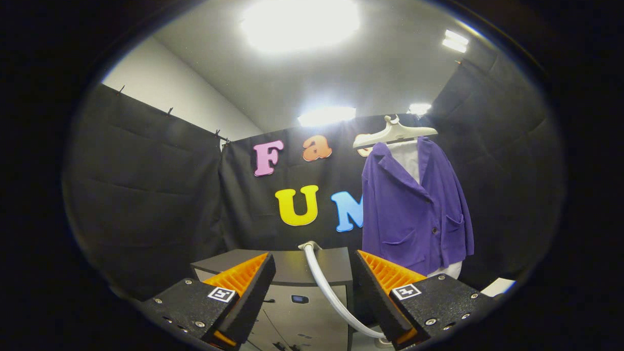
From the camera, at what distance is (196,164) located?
994mm

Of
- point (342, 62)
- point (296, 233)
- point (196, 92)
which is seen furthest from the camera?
point (342, 62)

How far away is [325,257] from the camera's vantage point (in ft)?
1.651

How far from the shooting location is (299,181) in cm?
120.1

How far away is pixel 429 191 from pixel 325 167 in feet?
2.641

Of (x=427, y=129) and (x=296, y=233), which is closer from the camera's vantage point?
(x=427, y=129)

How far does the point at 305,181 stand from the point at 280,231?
440 millimetres

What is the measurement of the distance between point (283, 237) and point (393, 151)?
920mm

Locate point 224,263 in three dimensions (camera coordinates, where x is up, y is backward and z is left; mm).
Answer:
(-350, -450, 311)

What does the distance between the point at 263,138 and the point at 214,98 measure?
3.640 ft

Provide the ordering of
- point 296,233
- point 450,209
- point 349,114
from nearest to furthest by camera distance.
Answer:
1. point 450,209
2. point 296,233
3. point 349,114

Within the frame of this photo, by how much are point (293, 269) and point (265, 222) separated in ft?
2.451

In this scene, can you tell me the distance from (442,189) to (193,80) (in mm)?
2274

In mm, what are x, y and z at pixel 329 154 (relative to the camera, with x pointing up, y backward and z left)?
(186, -1245, -130)

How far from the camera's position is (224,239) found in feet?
3.405

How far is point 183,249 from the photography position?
70.8cm

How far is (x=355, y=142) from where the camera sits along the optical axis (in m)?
0.668

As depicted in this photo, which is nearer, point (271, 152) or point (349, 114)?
point (271, 152)

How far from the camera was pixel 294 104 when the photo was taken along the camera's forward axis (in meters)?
2.601

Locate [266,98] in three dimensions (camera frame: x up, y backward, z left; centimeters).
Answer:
(138.1, -226.6, 69.9)

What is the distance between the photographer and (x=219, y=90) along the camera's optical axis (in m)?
1.718

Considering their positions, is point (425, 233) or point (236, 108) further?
point (236, 108)

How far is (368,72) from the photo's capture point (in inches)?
77.53
